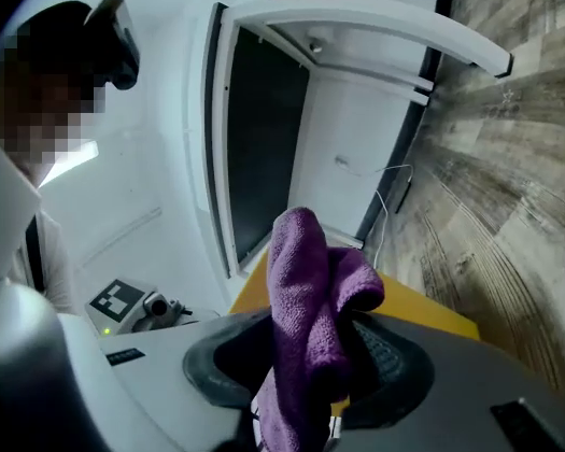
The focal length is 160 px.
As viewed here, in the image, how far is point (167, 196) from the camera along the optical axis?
8.108ft

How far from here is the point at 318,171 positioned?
1.133m

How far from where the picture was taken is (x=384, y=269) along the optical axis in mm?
564

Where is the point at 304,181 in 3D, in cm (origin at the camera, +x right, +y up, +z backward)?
(16.1, 34.6, -122.2)

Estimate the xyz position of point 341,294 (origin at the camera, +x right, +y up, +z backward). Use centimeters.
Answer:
(3.2, -3.8, -8.1)

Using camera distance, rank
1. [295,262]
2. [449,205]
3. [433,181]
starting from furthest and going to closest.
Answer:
1. [433,181]
2. [449,205]
3. [295,262]

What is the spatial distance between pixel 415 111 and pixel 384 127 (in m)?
0.215

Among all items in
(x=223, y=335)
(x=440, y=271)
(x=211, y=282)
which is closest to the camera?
(x=223, y=335)

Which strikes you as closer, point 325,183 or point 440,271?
point 440,271

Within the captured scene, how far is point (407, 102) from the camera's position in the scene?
25.03 inches

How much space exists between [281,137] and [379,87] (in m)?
0.642

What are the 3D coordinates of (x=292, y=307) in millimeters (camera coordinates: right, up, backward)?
(4, -43, -80)

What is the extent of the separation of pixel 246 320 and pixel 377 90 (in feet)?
3.883

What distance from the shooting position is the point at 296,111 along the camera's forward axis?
87.8 centimetres

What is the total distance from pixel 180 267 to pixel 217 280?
827 mm

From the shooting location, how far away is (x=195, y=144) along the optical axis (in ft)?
5.405

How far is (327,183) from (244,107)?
2.572ft

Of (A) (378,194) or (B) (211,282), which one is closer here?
(A) (378,194)

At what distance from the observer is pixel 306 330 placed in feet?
0.247

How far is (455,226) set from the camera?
8.81 inches

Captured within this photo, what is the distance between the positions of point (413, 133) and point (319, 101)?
0.626m

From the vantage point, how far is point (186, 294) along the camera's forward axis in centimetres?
324.0

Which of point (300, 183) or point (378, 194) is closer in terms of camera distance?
point (378, 194)
